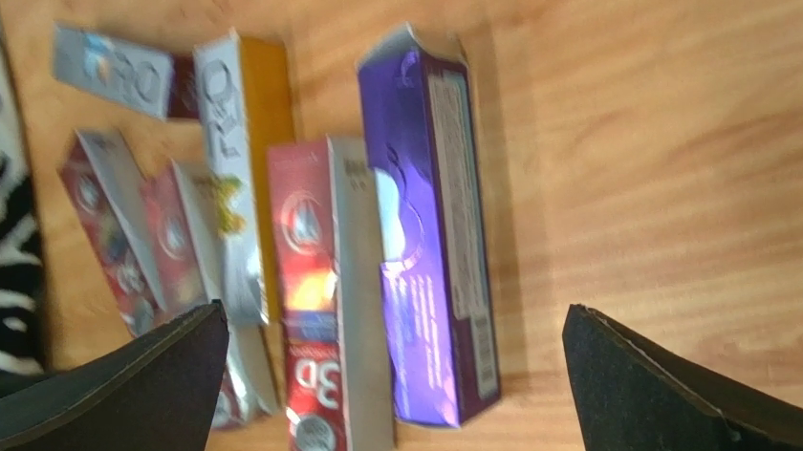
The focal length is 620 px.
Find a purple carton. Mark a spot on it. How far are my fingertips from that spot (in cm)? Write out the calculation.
Where the fingertips would meet: pixel (392, 319), depth ≈ 14.9 cm
Purple carton: pixel (430, 222), depth ≈ 29.9 cm
Ahead = object depth − fingertip depth = 29.9 − 14.9 = 15.0 cm
Right of the fingertips ≈ 1.8 cm
Down from the fingertips ≈ -3.0 cm
Total distance = √(ahead² + right² + down²) = √(15.0² + 1.8² + (-3.0)²) = 15.4 cm
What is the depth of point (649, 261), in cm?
28.4
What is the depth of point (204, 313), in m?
0.136
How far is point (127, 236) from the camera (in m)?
0.497
